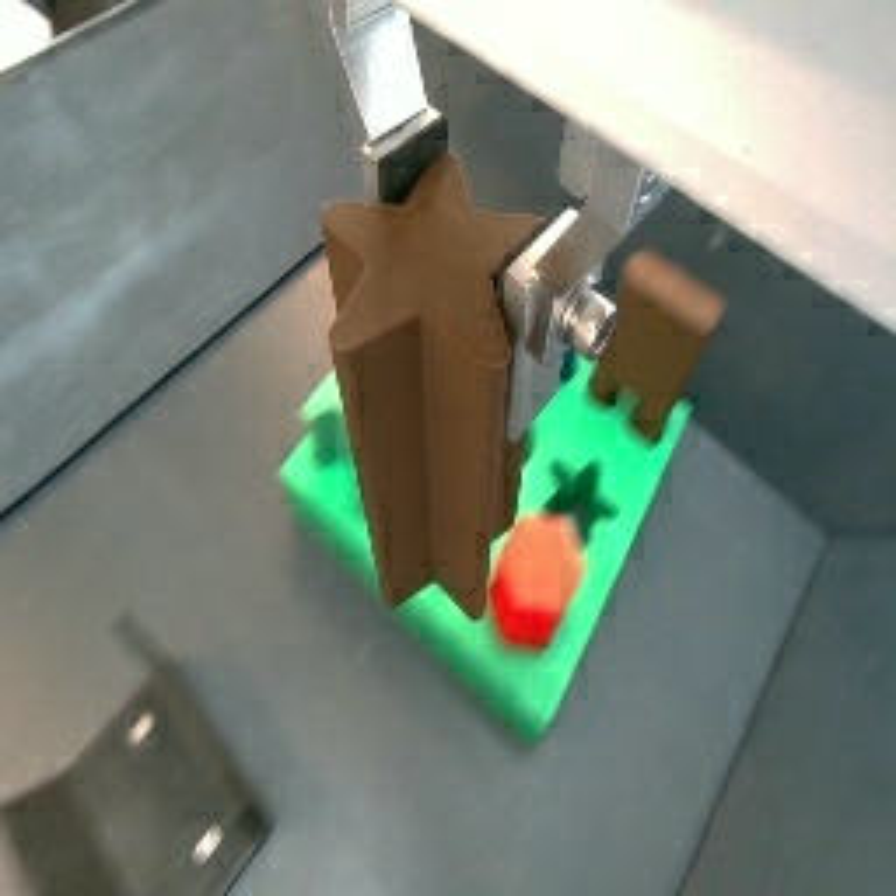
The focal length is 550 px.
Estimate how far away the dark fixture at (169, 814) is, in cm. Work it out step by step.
Real size ≈ 12.7 cm
Opposite edges: (79, 756), (247, 864)
Size in the image = √((247 − 79)² + (864 − 756)²) = 200 px
Distance from the camera = focal length × real size / size in the image = 550 × 12.7 / 200 = 34.9 cm
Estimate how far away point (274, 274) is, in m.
0.54
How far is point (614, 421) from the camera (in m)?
0.43
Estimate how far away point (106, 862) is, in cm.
33.4
